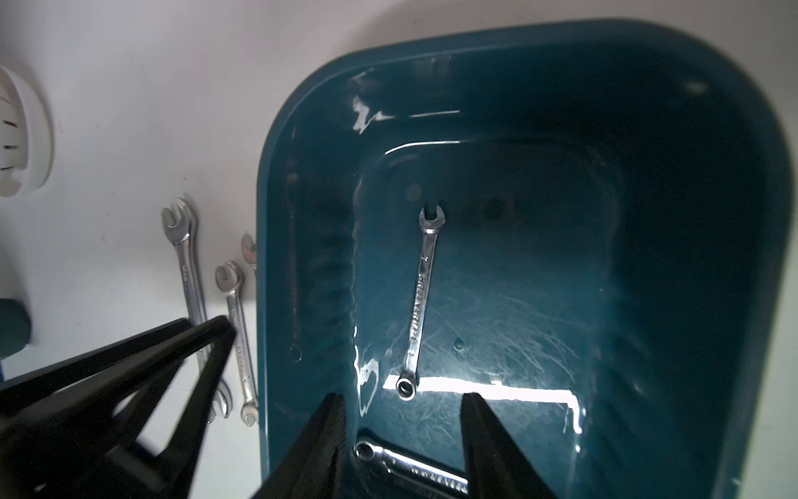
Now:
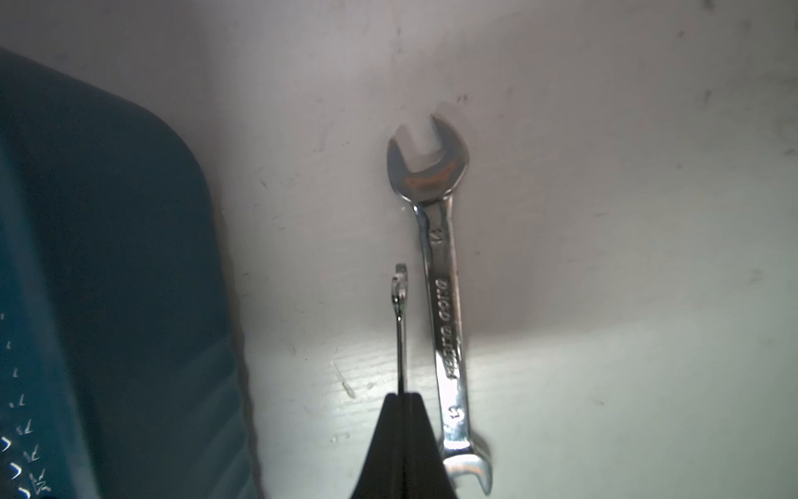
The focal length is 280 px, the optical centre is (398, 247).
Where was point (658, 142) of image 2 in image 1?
out of view
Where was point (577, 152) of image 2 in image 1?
out of view
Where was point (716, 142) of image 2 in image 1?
out of view
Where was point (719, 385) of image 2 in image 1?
out of view
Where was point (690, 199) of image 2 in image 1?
out of view
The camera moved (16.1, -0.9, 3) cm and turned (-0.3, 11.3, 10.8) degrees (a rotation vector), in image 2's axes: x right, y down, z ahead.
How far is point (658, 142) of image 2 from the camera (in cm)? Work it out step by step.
In image 1: out of view, so can't triangulate
Estimated depth ≈ 9.9 cm
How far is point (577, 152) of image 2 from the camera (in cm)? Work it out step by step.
In image 1: out of view, so can't triangulate
Estimated depth ≈ 10.2 cm
